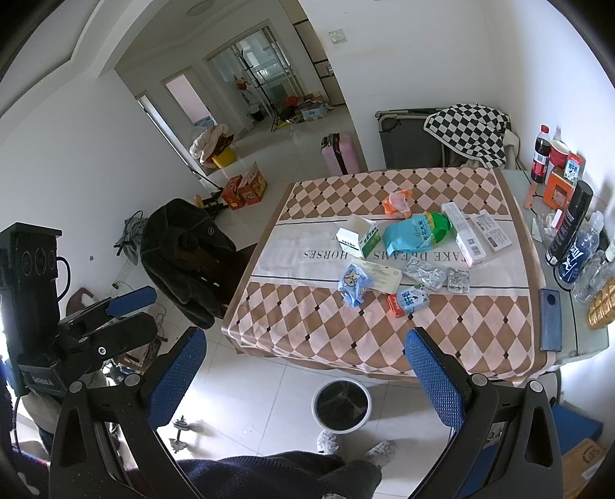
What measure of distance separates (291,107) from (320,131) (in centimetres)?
119.7

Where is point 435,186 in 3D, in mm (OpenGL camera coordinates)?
(432, 249, -681)

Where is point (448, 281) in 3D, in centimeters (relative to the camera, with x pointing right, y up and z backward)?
(33.6, -4.7, -48.9)

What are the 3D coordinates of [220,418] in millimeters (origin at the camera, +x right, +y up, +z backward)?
(-549, -1009, -1200)

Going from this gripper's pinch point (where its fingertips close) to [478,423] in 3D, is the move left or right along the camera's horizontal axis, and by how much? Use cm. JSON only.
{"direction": "right", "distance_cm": 5.4}

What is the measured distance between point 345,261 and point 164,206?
0.991 meters

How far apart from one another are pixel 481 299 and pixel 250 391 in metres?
1.322

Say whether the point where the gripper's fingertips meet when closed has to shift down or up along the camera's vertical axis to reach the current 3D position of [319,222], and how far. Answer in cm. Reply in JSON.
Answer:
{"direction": "up", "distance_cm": 16.9}

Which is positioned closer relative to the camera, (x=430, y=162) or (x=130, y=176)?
(x=430, y=162)

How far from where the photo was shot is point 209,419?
1217 millimetres

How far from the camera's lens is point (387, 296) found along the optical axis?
548 millimetres

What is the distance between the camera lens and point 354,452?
2.814 feet

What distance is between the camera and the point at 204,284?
115.4 cm

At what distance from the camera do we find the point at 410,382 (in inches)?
38.38

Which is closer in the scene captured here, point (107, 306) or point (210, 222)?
point (107, 306)

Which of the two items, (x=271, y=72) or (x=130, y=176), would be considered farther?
(x=271, y=72)

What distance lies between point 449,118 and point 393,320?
1.123 meters

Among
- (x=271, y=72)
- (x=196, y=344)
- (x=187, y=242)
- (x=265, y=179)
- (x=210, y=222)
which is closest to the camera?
(x=196, y=344)

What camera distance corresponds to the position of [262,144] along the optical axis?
3600mm

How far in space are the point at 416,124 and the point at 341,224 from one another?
88.2 centimetres

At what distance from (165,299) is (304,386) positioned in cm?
179.2

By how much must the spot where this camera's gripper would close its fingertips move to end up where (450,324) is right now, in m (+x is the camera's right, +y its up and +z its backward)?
(0.317, -0.103, -0.311)

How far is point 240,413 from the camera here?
1.187m

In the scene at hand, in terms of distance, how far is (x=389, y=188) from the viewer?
0.761 meters

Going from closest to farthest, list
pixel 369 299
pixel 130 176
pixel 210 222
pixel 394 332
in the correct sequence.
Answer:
pixel 394 332
pixel 369 299
pixel 210 222
pixel 130 176

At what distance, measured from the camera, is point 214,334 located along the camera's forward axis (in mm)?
1631

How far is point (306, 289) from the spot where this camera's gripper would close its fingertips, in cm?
52.8
